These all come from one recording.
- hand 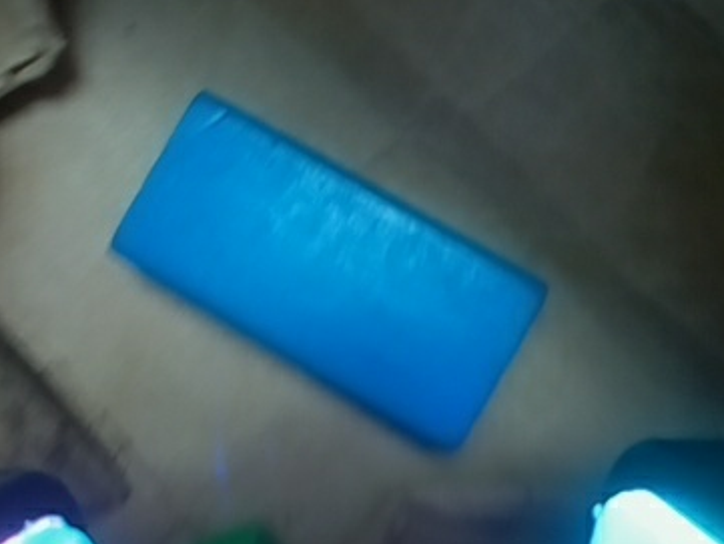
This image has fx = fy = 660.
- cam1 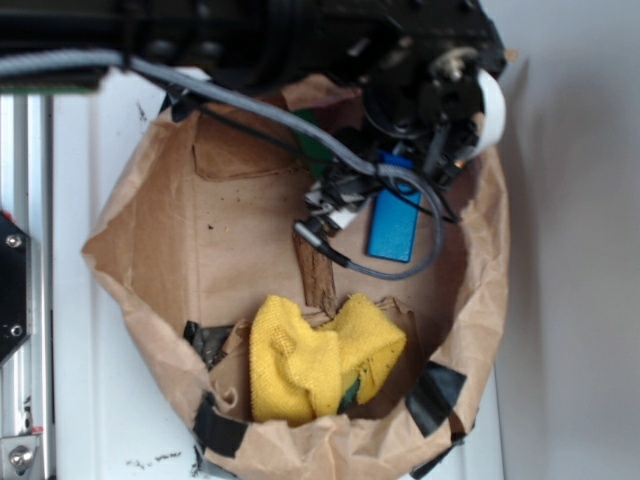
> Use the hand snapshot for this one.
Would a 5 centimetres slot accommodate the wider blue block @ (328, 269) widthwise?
yes
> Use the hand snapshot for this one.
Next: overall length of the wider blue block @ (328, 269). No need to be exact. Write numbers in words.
six centimetres
